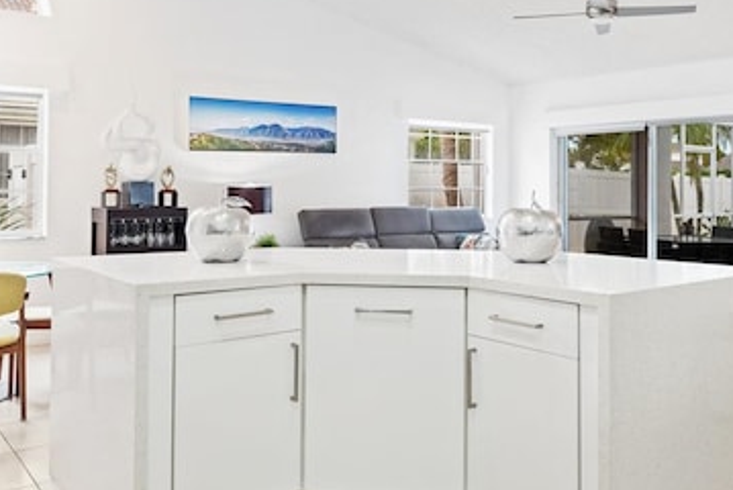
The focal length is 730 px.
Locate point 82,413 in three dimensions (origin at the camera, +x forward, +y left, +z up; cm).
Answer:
(252, 94, -55)

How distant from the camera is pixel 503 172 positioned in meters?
8.27

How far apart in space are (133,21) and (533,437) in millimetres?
4911

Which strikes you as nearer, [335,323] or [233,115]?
[335,323]

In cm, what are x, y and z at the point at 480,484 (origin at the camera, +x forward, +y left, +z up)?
(236, -36, -74)

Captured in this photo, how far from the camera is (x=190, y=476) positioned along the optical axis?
2.26 metres

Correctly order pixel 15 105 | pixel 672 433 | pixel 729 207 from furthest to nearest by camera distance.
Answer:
pixel 729 207
pixel 15 105
pixel 672 433

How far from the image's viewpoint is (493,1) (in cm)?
582

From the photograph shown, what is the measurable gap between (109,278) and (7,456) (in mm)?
1409

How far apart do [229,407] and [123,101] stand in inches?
163

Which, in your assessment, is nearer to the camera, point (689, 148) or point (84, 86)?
point (84, 86)

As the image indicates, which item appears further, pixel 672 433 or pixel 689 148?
pixel 689 148

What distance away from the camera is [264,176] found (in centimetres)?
660

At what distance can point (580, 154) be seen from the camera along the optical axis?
778 centimetres

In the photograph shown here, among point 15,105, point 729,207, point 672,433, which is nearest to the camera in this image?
point 672,433

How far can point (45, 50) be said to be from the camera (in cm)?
542

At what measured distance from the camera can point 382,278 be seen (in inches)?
93.8

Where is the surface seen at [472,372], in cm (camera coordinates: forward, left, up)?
(233, -33, -39)

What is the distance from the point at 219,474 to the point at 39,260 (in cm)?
381

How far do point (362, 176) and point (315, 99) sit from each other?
35.6 inches

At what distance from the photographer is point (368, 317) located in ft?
7.91

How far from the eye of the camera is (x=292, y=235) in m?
6.80

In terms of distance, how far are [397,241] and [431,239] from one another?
378 millimetres
